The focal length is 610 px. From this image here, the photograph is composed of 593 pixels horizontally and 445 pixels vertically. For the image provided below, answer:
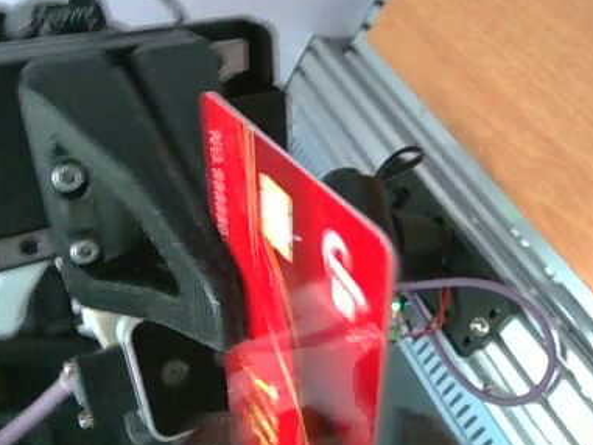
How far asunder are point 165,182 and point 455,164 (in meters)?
0.457

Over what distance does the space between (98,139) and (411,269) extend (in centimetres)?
41.5

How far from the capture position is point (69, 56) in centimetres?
13.9

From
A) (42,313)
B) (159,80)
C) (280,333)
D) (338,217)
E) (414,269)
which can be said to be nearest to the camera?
(338,217)

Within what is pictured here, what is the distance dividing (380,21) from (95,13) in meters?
0.492

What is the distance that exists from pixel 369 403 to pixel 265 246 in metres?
0.030

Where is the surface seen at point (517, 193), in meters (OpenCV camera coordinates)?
(0.179, -0.023, 0.491)

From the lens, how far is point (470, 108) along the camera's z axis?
1.764 feet

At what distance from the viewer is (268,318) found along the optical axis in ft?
0.329

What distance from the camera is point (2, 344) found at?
46.7 centimetres

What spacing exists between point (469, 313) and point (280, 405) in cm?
43.1

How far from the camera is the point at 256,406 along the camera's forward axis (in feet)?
0.368

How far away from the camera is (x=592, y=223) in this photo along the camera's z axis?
43.8 cm

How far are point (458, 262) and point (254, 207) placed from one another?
1.482 ft

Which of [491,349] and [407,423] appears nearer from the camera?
[407,423]

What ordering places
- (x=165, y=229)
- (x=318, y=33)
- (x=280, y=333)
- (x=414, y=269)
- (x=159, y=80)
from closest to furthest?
(x=280, y=333) → (x=165, y=229) → (x=159, y=80) → (x=414, y=269) → (x=318, y=33)

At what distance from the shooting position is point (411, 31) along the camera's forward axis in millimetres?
605

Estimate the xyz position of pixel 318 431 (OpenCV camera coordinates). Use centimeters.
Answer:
(0.3, 3.2, 9.3)

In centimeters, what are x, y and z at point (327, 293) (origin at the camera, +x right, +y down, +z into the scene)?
(0.4, 0.9, 8.1)

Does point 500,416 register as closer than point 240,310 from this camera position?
No

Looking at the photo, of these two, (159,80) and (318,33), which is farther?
(318,33)

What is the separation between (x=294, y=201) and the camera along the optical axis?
8.4cm

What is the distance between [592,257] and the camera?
435mm
